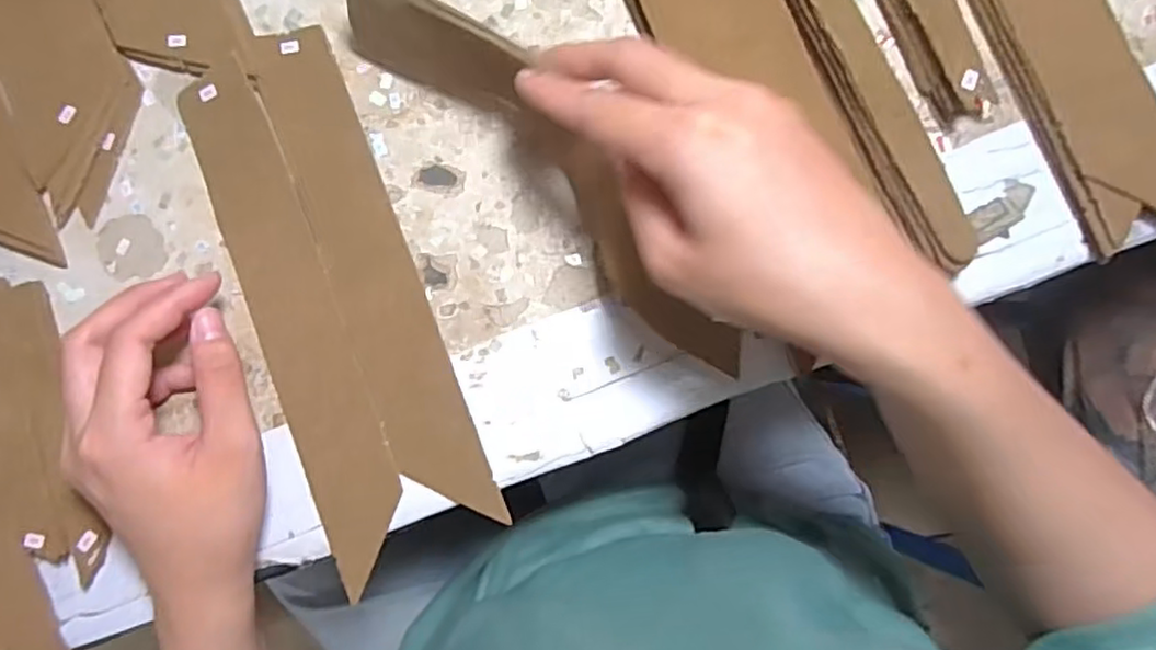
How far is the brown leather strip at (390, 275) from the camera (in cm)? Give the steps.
Opposite edges: (282, 34), (458, 503)
True span ~ 22.6 cm
Span in the image = sqrt((458 - 282)**2 + (503 - 34)**2) = 501 px
Focal length ~ 740 px
Depth = focal length * true span / span in the image = 740 * 22.6 / 501 = 33.4 cm
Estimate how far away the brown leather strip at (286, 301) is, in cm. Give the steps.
Opposite edges: (206, 74), (376, 558)
True span ~ 23.0 cm
Span in the image = sqrt((376 - 206)**2 + (558 - 74)**2) = 513 px
Depth = focal length * true span / span in the image = 740 * 23.0 / 513 = 33.2 cm
